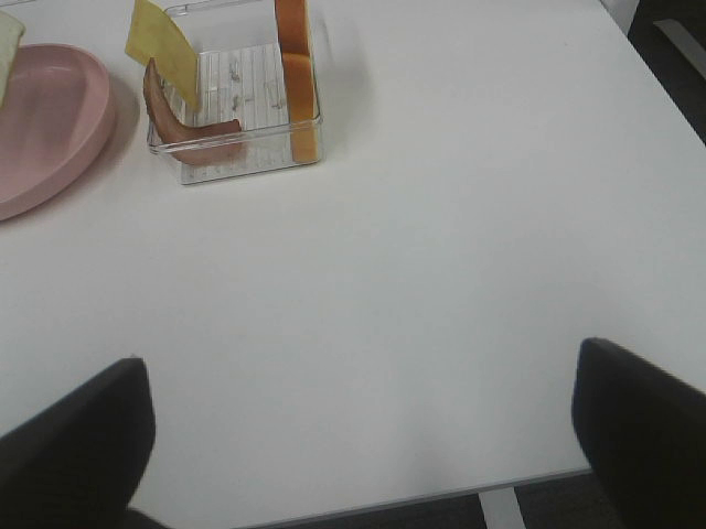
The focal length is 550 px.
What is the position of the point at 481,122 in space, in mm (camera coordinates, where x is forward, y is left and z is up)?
(460, -107, 101)

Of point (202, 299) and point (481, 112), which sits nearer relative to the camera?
point (202, 299)

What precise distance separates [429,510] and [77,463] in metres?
0.258

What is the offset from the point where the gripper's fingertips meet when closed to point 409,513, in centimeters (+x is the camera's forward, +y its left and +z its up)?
(18.5, -3.1, -11.6)

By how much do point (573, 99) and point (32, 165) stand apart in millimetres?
461

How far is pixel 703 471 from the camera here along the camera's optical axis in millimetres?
80

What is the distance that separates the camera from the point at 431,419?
0.325 m

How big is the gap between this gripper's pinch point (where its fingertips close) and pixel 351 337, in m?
0.241

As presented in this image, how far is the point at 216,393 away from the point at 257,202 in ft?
0.507

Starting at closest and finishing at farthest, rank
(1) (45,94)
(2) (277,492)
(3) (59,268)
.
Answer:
(2) (277,492), (3) (59,268), (1) (45,94)

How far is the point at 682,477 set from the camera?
0.086m

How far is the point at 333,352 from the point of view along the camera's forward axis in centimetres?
35.5

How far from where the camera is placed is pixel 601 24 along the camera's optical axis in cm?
51.5

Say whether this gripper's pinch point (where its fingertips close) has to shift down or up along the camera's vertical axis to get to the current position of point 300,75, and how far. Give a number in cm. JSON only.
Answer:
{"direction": "up", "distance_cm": 15.0}

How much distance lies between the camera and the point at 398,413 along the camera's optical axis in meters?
0.329

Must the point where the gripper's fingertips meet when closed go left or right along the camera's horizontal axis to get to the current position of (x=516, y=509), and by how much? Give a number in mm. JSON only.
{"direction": "right", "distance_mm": 91}

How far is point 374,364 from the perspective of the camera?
13.68 inches

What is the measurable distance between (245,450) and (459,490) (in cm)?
12.4

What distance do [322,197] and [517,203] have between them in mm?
147

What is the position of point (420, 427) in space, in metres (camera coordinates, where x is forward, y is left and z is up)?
(0.323, -0.040, -0.107)

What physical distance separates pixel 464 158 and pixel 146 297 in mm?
263

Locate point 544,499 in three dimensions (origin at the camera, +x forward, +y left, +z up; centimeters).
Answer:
(31.1, -10.7, -14.3)

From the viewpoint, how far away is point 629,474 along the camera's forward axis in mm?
101

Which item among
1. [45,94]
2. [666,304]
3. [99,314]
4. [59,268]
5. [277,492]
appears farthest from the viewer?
[45,94]

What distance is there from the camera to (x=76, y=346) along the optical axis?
0.377 meters

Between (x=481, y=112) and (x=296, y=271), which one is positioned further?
(x=481, y=112)

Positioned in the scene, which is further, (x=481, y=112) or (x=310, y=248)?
(x=481, y=112)
